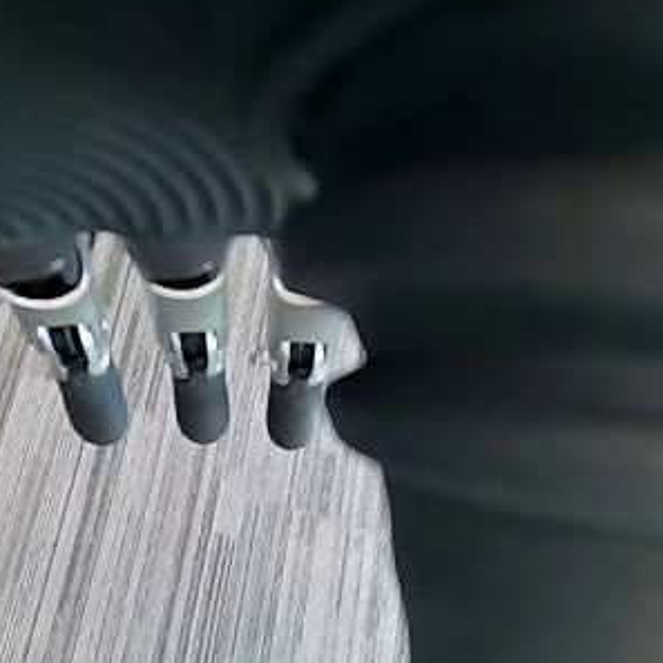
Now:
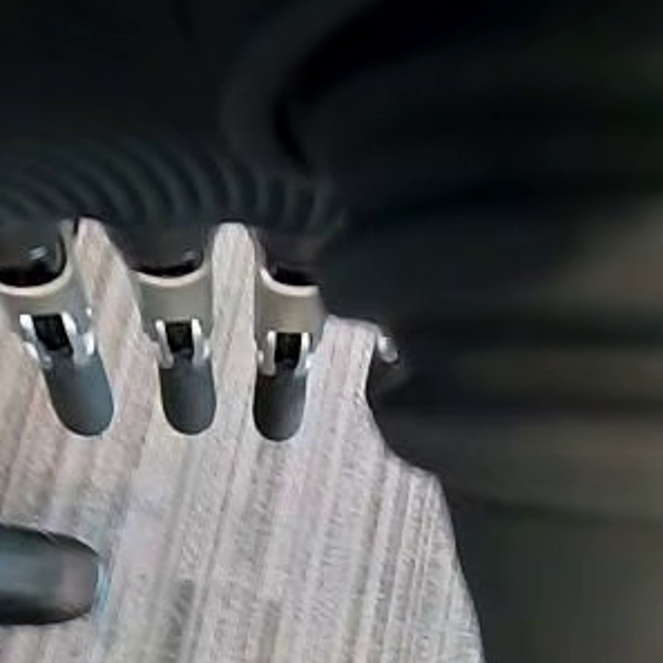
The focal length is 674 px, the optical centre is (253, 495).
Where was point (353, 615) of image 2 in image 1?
out of view
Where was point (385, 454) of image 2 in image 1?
[168, 601]
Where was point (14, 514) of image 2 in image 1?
out of view
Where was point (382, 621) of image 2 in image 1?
out of view
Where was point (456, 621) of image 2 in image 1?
out of view
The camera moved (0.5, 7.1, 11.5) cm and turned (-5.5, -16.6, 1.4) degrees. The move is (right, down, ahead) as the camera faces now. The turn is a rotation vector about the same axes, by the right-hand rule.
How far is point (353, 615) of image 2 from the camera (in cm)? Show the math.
In image 1: out of view, so can't triangulate
Estimated depth ~ 51.3 cm
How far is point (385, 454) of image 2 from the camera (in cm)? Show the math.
In image 1: (168, 601)
Lens distortion: small
Without the rotation = (168, 601) rotated by (5.5, 16.6, -1.4) degrees = (367, 535)
Disparity in y = 535 - 454 = 81 px
Pixels from centre = 535 - 495 = 40 px
Depth = (focal length * move down - pixels from centre * move ahead) / disparity = (674 * 7.1 - 40 * 11.5) / 81 = (4785.4 - 460) / 81 = 4325.4 / 81 = 53.4 cm
